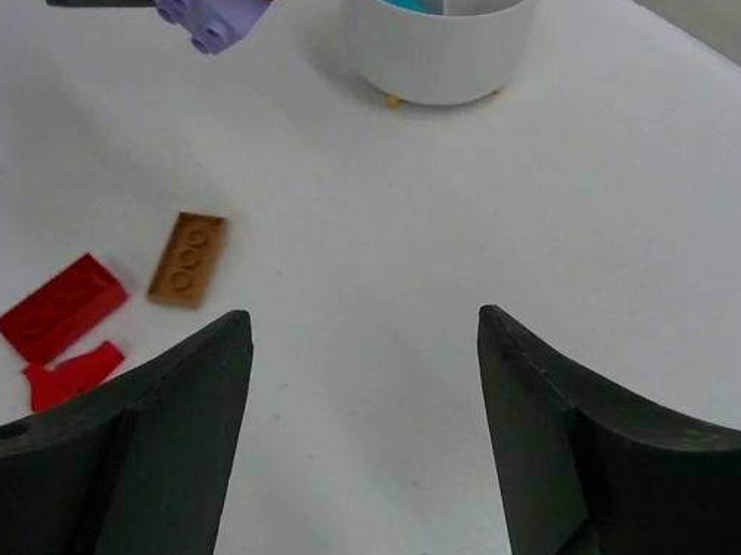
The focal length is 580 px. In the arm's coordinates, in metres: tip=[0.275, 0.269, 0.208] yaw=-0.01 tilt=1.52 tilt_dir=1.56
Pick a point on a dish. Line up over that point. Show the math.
Dish: at (448, 53)
Spot straight below the gripper: (360, 501)
Error right in the image ≈ 0.053 m
Error up in the image ≈ 0.267 m
Image right, in the arm's axes = (cos(yaw), sin(yaw)) = (cos(-0.01), sin(-0.01)) = (1.000, -0.010)
Image up, in the arm's axes = (-sin(yaw), cos(yaw)) = (0.010, 1.000)
Move = error right × image right + error up × image up = 0.053 × (1.000, -0.010) + 0.267 × (0.010, 1.000) = (0.056, 0.266) m
New position = tip + move = (0.275, 0.269) + (0.056, 0.266) = (0.331, 0.535) m
Distance to move = √(0.056² + 0.266²) = 0.272 m
Lined up to begin with (within 0.02 m)? 0.272 ≥ 0.02, so no
